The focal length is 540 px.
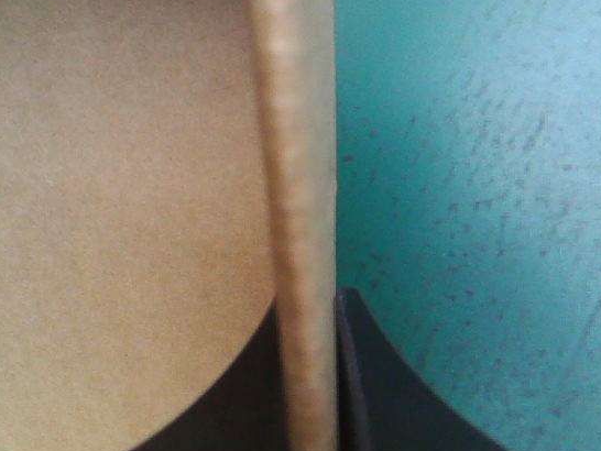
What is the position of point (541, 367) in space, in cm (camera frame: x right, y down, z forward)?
(9.3, 5.5, 21.4)

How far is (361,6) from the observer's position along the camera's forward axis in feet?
0.80

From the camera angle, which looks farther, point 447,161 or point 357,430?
point 447,161

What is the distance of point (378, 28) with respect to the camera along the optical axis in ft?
0.79

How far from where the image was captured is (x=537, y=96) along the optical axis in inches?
8.49

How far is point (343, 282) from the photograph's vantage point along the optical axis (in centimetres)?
24.2

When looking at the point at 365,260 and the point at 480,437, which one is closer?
the point at 480,437

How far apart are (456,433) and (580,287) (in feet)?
0.54

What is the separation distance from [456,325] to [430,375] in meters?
0.02

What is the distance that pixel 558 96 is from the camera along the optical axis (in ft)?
0.70

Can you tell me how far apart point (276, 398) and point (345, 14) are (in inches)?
8.25

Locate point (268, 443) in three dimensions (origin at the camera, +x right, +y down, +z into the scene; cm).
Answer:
(-0.4, 2.6, 6.7)

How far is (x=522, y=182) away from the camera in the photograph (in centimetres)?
21.8

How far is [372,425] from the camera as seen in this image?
2.85 inches

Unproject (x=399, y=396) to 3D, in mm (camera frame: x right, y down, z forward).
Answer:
(14, 24, 80)

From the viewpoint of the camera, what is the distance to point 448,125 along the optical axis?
0.751 ft

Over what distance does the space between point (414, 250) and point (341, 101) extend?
0.245 ft

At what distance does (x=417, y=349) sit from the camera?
0.760 ft

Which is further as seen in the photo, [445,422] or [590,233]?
[590,233]

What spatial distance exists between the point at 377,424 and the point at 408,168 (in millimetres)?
173

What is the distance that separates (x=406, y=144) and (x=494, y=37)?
0.06 m
